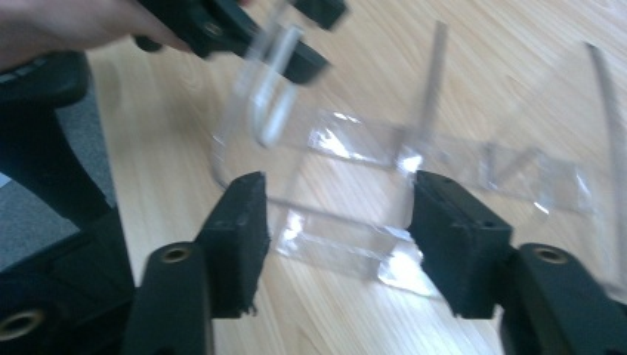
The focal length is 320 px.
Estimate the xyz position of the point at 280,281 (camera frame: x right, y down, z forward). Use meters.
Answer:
(-0.024, 0.078, 0.241)

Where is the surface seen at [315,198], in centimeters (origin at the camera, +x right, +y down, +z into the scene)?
(0.2, 1.8, 27.0)

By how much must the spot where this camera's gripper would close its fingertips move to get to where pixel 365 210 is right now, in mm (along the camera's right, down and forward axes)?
(35, 21, 151)

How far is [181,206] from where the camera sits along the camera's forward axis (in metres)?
0.27

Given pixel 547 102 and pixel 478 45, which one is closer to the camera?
pixel 547 102

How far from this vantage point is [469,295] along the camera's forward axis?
7.6 centimetres

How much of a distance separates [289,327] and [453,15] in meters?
0.37

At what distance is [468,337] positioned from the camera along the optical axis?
0.22 metres

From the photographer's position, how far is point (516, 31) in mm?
351

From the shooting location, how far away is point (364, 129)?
300 mm

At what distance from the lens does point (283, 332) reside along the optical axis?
0.23 meters

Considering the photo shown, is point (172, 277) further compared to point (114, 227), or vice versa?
point (114, 227)

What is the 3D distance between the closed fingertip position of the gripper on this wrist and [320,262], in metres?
0.14

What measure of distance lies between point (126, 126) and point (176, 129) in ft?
0.17

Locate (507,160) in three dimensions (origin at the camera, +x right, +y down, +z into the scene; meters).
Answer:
(0.165, -0.014, 0.270)

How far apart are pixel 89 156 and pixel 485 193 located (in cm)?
116.9

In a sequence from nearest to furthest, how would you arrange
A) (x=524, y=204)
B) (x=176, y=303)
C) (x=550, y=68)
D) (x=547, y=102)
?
(x=176, y=303), (x=524, y=204), (x=547, y=102), (x=550, y=68)

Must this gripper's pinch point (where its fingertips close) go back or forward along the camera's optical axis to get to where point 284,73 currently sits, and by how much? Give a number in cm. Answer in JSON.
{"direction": "forward", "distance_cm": 7.8}

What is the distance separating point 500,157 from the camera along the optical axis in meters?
0.27

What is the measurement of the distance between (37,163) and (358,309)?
1.282ft

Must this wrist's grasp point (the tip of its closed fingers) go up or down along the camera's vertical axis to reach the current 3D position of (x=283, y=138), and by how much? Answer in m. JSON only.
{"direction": "up", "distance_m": 0.043}

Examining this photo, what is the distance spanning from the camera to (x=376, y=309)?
22.9 centimetres

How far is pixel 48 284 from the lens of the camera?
0.31 metres

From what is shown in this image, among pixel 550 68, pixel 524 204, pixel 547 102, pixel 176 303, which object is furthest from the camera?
pixel 550 68

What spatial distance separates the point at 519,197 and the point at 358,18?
25.7 centimetres

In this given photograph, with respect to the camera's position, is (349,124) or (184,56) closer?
(349,124)
